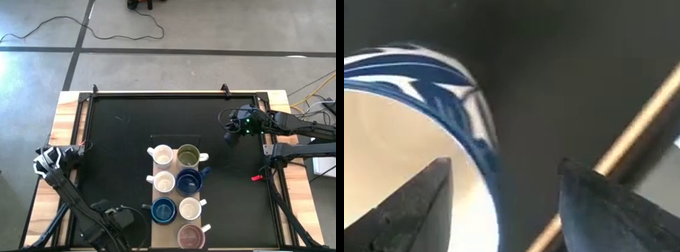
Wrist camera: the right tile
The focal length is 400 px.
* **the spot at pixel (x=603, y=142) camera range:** 9.0 in.
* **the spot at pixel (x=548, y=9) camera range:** 8.0 in.
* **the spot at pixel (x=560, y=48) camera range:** 8.3 in.
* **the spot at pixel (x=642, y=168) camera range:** 8.7 in.
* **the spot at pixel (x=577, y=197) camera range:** 3.6 in.
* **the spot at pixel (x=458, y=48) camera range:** 8.1 in.
